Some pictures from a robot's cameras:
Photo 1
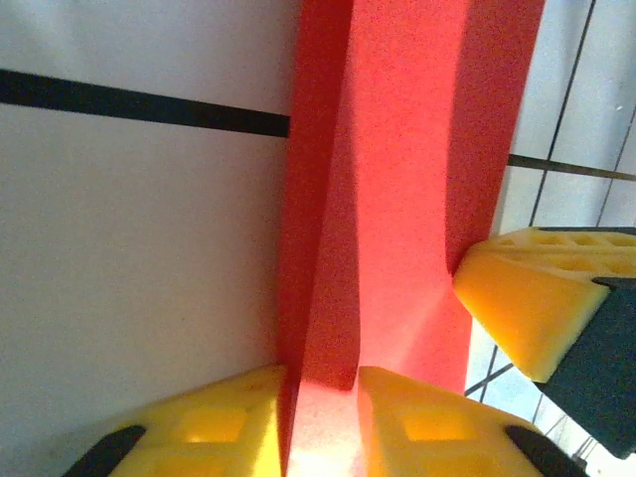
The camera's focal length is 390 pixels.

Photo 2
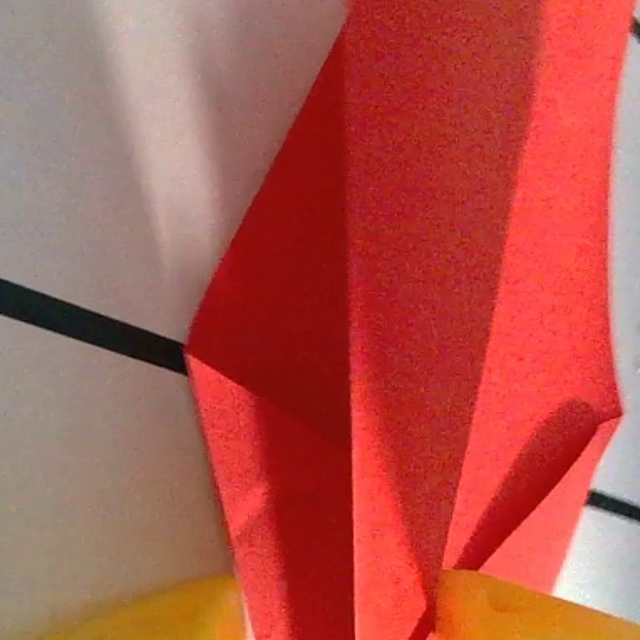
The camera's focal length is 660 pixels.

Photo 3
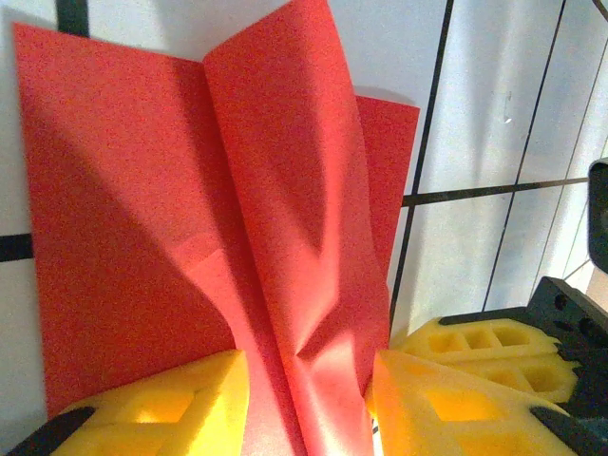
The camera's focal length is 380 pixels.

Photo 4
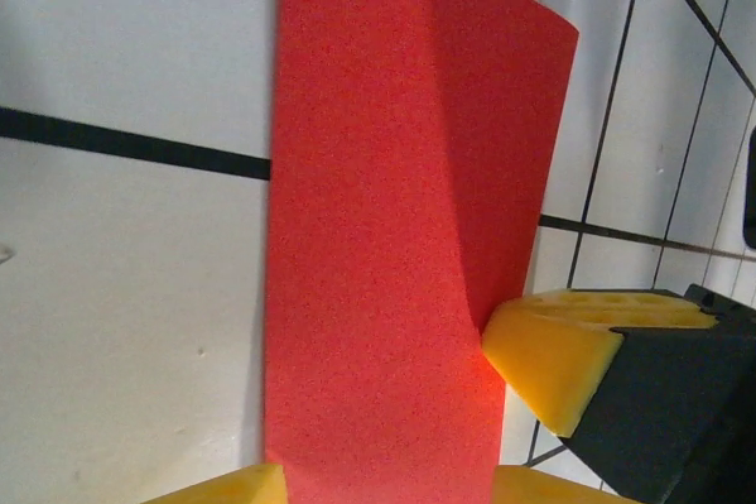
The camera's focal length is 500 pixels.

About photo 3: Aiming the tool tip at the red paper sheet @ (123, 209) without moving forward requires 3 cm to the left and 5 cm up.
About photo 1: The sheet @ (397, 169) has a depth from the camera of 9 cm.
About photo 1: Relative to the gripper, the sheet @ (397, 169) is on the right.
